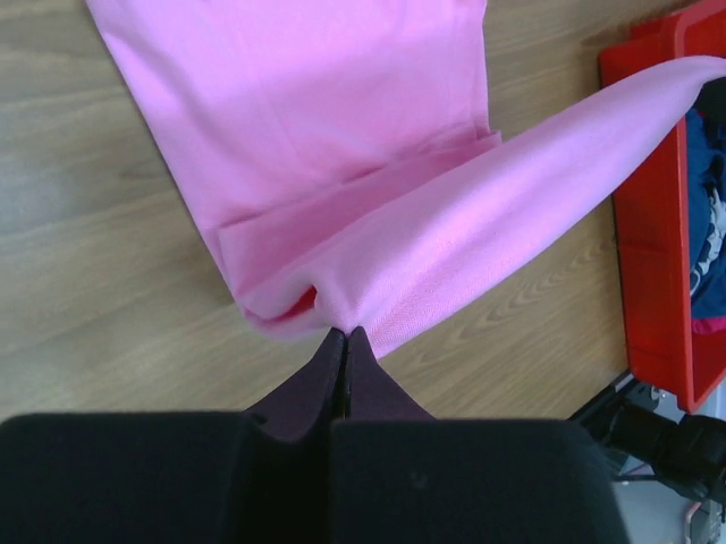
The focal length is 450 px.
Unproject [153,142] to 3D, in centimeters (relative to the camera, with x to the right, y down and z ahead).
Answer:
(-11.8, -7.5, 24.4)

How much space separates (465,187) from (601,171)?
7.4 centimetres

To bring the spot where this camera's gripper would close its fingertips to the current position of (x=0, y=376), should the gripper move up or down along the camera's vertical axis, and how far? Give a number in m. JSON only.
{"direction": "down", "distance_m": 0.033}

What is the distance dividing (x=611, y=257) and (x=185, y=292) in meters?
0.459

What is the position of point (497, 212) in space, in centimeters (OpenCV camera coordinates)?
(5.2, -2.6, 17.4)

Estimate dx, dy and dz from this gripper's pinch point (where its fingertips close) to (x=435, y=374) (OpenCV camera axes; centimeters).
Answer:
(6.8, 6.8, 24.6)

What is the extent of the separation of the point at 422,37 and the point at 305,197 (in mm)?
143

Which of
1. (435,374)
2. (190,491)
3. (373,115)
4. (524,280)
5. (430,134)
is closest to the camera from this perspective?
(190,491)

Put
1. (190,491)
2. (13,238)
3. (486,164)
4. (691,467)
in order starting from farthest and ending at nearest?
(691,467)
(13,238)
(486,164)
(190,491)

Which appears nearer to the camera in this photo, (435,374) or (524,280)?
(435,374)

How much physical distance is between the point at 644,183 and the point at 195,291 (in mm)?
427

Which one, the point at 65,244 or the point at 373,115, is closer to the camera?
the point at 65,244

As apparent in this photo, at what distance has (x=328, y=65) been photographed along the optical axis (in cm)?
28.1

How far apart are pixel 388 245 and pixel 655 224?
0.405 meters

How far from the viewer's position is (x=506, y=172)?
0.175 meters

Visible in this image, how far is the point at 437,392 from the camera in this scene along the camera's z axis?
40.2cm

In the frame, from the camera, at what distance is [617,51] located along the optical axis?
1.333 ft

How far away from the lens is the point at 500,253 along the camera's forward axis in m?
0.177

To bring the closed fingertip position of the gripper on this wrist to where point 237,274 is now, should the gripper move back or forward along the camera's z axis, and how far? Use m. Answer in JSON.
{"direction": "forward", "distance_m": 0.118}

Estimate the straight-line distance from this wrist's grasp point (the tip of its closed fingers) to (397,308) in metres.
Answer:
0.021

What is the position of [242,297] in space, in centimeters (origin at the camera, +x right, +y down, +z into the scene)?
(-7.4, 1.2, 26.4)

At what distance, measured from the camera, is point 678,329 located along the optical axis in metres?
0.472

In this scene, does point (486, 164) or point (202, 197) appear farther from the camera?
point (202, 197)

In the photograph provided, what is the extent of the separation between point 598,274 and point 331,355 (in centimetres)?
47.4

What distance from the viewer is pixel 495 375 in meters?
0.440

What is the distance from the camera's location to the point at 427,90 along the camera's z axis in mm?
321

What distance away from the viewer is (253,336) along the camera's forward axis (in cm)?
29.7
